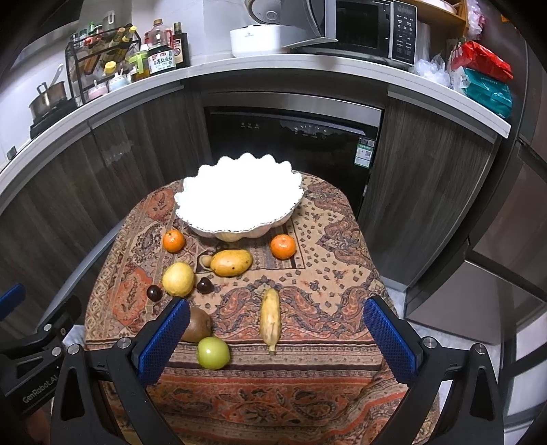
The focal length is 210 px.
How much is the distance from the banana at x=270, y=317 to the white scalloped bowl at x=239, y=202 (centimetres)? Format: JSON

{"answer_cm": 30.0}

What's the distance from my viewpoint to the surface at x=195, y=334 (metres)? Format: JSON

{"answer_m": 0.260}

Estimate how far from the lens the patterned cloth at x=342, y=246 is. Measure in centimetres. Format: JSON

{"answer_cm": 40.6}

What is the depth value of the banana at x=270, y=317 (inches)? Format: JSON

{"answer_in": 11.5}

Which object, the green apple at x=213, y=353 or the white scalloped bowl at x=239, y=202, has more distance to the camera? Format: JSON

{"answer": "white scalloped bowl"}

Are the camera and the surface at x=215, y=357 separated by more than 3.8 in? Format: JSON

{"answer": true}

